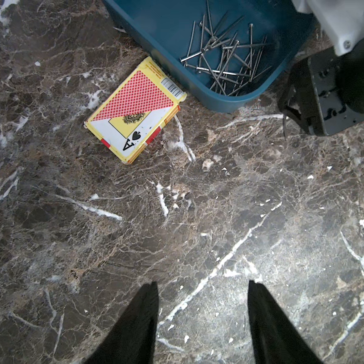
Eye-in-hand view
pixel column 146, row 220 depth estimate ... 261 millimeters
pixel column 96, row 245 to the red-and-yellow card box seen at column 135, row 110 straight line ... 160 millimeters
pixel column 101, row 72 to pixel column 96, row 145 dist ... 88 millimeters
